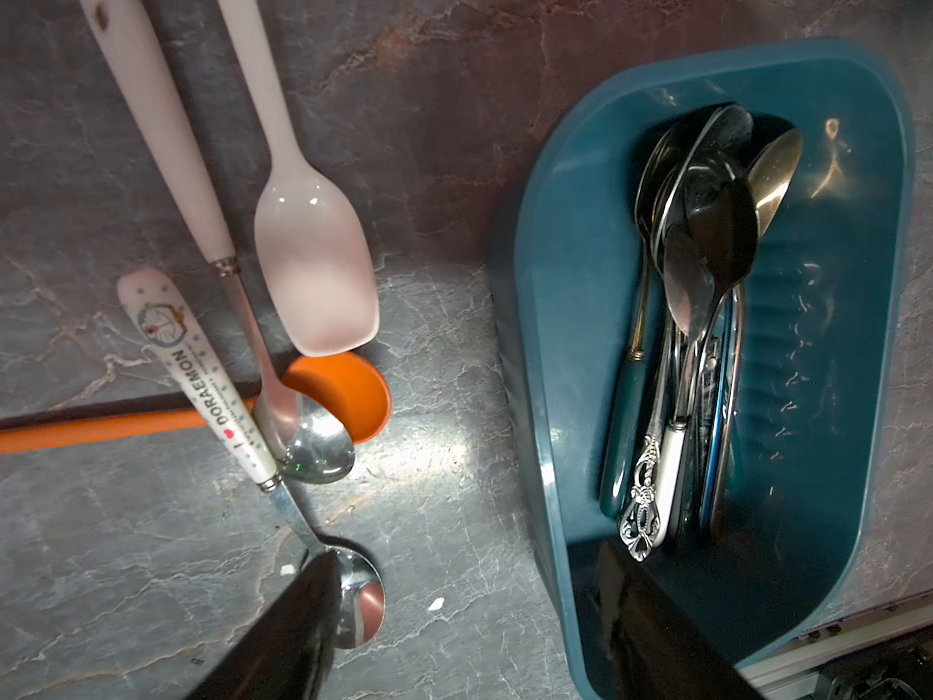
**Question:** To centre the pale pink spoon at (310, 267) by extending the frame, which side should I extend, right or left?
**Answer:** Left

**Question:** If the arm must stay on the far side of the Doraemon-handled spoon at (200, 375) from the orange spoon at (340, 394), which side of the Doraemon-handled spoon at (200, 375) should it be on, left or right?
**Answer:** Left

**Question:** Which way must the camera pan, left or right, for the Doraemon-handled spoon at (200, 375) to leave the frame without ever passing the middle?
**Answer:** Right

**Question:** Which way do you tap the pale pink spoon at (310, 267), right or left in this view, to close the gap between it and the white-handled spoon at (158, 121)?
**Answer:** Left

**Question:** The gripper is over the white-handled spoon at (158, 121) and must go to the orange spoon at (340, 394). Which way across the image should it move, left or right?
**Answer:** Right

